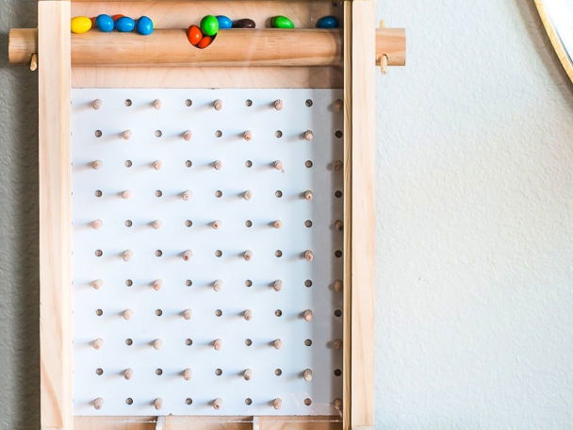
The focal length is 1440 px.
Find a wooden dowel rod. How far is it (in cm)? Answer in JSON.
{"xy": [214, 54], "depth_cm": 122.8}
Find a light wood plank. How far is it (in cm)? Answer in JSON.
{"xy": [57, 242], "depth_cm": 123.0}
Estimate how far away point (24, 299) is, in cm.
131.1
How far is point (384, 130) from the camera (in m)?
1.297
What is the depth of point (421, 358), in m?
1.316
